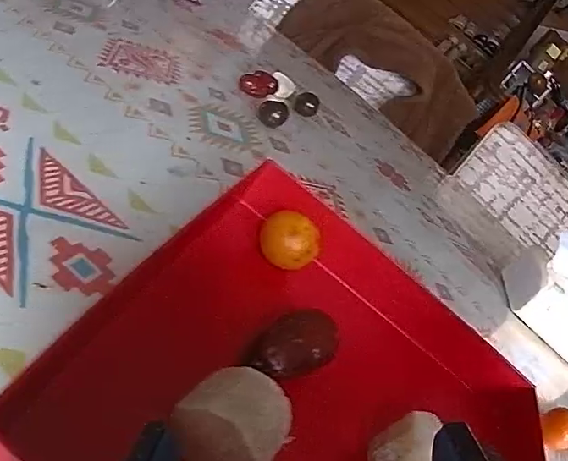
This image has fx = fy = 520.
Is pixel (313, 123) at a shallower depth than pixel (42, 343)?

Nope.

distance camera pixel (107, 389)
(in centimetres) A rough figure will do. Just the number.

17

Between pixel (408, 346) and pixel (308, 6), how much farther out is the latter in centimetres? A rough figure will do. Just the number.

62

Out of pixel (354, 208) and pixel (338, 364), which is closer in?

pixel (338, 364)

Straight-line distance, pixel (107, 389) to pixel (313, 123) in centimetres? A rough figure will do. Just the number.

41

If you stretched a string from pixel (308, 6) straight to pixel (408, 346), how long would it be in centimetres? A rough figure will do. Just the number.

79

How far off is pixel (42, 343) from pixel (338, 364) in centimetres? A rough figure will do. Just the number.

15

